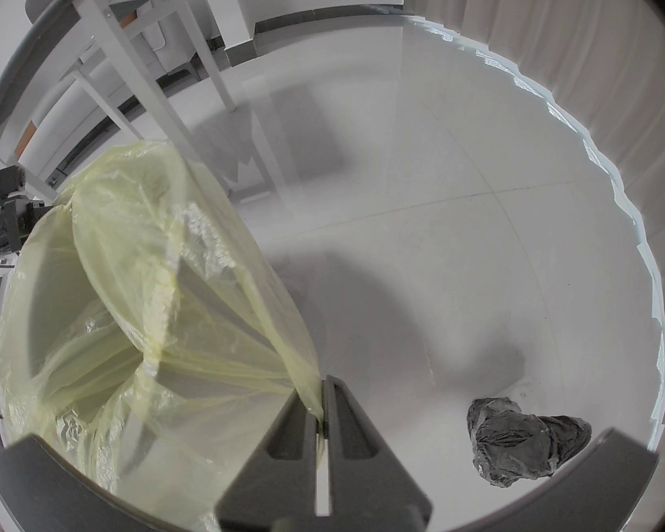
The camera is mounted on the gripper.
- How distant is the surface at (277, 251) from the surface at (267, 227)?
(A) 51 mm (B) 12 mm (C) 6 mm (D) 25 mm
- A
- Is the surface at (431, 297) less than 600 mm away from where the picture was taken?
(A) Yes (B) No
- A
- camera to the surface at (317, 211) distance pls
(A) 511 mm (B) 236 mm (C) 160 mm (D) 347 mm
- D
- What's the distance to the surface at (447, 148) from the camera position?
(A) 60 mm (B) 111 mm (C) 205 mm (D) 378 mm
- D
